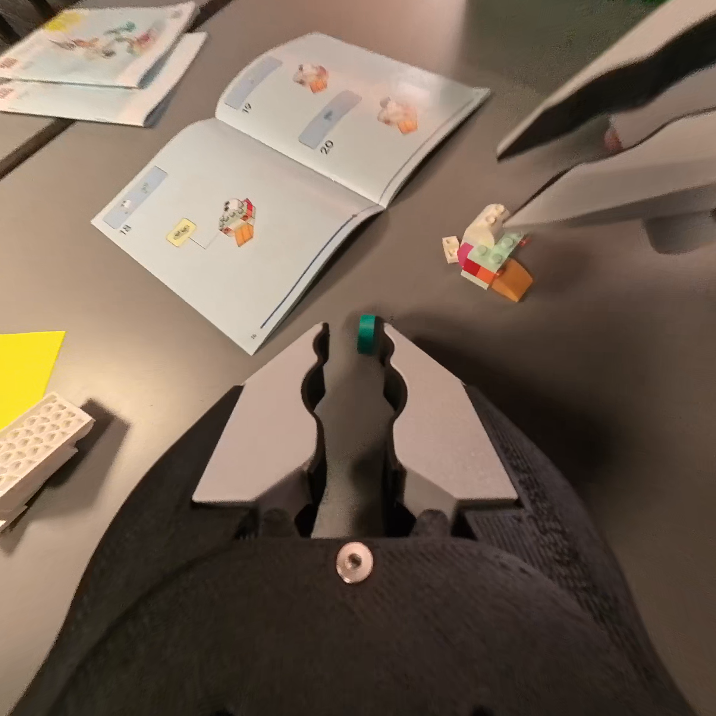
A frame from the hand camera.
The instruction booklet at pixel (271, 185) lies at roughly 0.201 metres from the camera.
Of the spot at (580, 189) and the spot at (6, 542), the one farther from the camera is the spot at (6, 542).
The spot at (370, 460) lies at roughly 0.145 metres from the camera.
